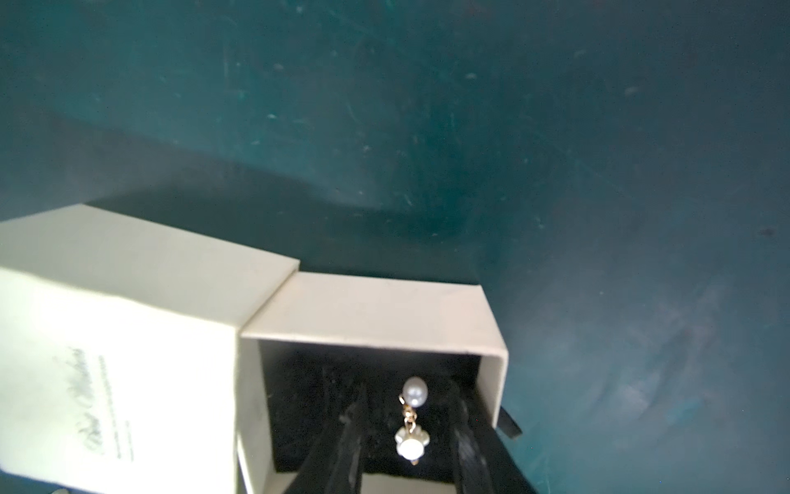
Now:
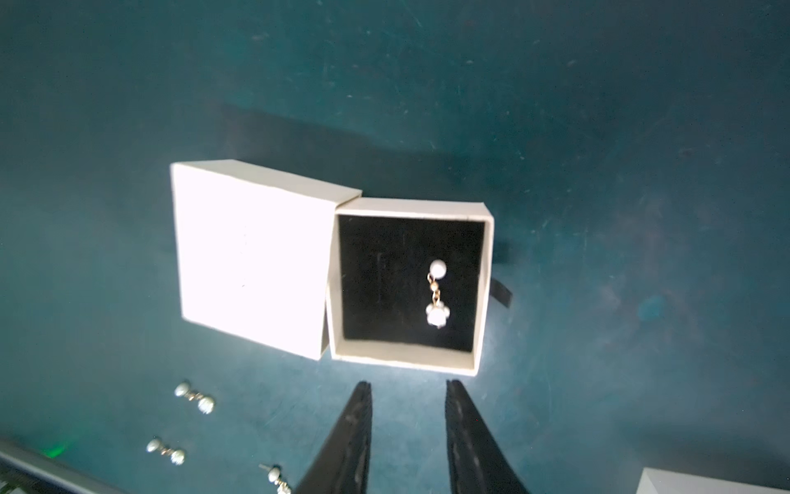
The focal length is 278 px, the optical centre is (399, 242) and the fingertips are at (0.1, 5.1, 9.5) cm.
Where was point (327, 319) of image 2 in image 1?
[243, 468]
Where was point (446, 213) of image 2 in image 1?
[427, 338]
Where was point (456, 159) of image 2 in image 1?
[445, 223]
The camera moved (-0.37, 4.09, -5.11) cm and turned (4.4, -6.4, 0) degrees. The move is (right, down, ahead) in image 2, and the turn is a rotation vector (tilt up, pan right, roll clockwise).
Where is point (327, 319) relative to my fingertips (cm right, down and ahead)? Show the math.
Same point in image 1: (243, 468)
Lens distortion: small
Without the rotation = (243, 468) rotated by (-4.4, 6.4, 0) degrees = (273, 492)
Shift in y = 492 − 319 = 173 px
Pixels from centre = 492 − 242 = 250 px
Depth = (focal length × move down − pixels from centre × move ahead) ÷ shift = (278 × 4.09 − 250 × (-5.11)) ÷ 173 = (1137.02 − (-1277.5)) ÷ 173 = 2414.52 ÷ 173 = 14.0 cm
Right of the camera ≈ -3.7 cm
Down from the camera ≈ 3.6 cm
From the fingertips = (right, down, depth) − fingertips = (-3.7, 3.6, 14.0) − (0.1, 5.1, 9.5) = (-3.8, -1.5, 4.5) cm
Between the fingers? no
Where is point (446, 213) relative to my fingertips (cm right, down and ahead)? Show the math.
Same point in image 1: (427, 338)
Lens distortion: small
Without the rotation = (427, 338) rotated by (-4.4, 6.4, 0) degrees = (460, 365)
Shift in y = 365 − 213 = 152 px
Pixels from centre = 365 − 242 = 123 px
Depth = (focal length × move down − pixels from centre × move ahead) ÷ shift = (278 × 4.09 − 123 × (-5.11)) ÷ 152 = (1137.02 − (-628.53)) ÷ 152 = 1765.55 ÷ 152 = 11.6 cm
Right of the camera = (x − centre x) × depth ÷ focal length = (446 − 399) × 11.6 ÷ 278 = 2.0 cm
Down from the camera = (y − centre y) × depth ÷ focal length = (213 − 242) × 11.6 ÷ 278 = -1.2 cm
From the fingertips = (right, down, depth) − fingertips = (2.0, -1.2, 11.6) − (0.1, 5.1, 9.5) = (1.9, -6.3, 2.1) cm
Between the fingers? no
